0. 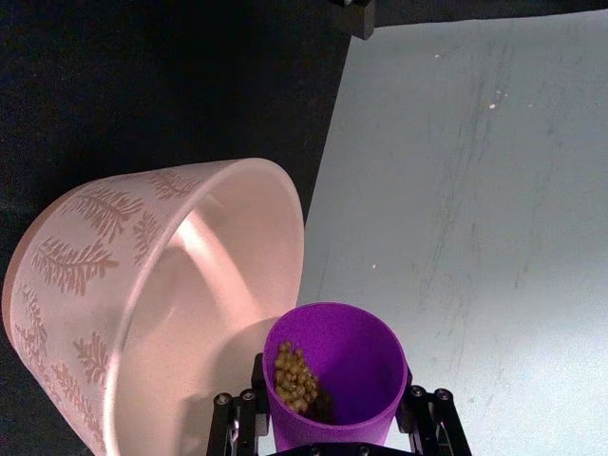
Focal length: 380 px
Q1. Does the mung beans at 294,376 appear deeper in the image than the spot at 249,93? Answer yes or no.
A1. No

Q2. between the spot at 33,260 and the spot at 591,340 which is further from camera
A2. spot at 591,340

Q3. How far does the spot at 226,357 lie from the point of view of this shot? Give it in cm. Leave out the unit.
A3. 20.9

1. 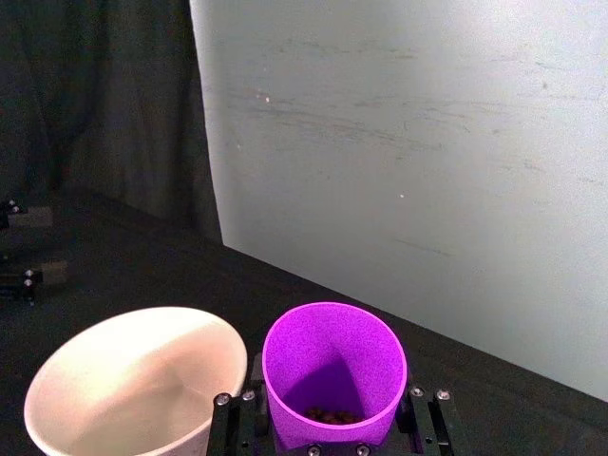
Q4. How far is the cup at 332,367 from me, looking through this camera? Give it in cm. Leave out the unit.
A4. 16.5

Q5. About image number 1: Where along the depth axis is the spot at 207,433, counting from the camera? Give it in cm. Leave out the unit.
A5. 21.4

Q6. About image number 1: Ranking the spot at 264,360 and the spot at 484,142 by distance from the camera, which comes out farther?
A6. spot at 484,142

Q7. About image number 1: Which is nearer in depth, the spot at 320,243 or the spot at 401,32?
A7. spot at 401,32

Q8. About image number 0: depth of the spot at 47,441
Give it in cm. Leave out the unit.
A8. 18.1

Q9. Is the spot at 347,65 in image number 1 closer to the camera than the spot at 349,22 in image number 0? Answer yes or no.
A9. No

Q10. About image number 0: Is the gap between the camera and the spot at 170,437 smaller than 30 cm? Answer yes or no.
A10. Yes

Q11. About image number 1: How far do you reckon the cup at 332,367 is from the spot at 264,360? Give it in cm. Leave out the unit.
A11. 4.0

